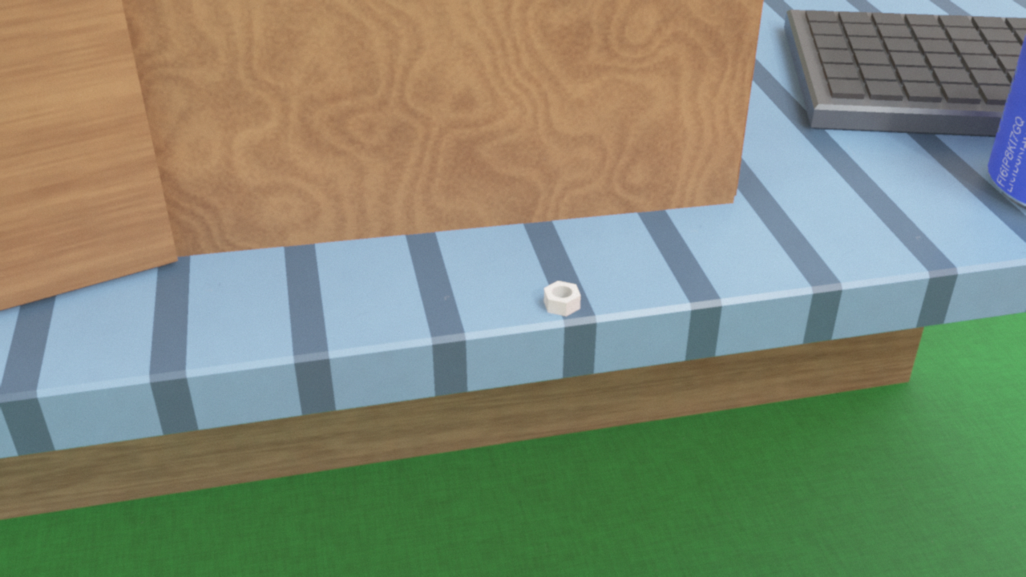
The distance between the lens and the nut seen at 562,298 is forty-three centimetres.
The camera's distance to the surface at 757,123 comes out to fifty-six centimetres.
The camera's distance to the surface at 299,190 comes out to forty-five centimetres.
